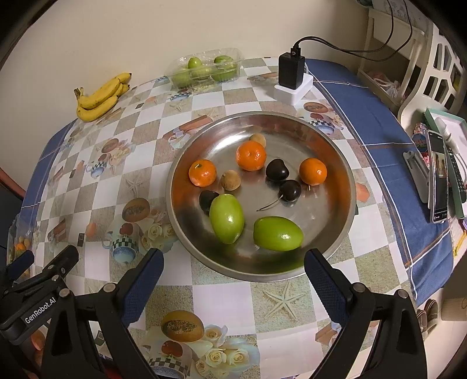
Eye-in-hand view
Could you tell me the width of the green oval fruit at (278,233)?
Roughly 3.5 cm.
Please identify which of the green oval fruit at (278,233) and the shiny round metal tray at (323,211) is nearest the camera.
The green oval fruit, I think.
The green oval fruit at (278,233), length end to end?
5.3 cm or so.
